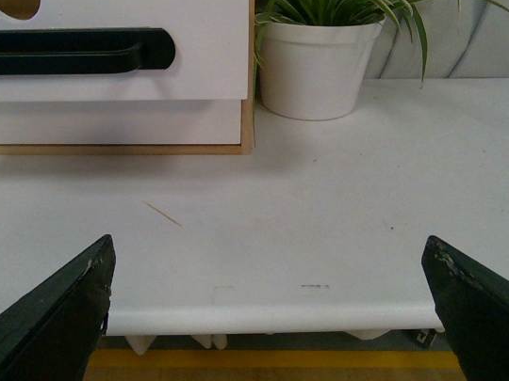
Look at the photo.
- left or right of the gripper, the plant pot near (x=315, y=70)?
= right
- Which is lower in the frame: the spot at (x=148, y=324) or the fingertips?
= the spot at (x=148, y=324)
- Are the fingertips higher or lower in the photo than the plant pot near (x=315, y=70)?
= lower
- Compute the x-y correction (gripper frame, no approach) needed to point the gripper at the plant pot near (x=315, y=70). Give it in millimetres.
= right by 99, down by 70
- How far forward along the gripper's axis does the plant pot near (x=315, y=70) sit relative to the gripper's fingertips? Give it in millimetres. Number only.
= 395
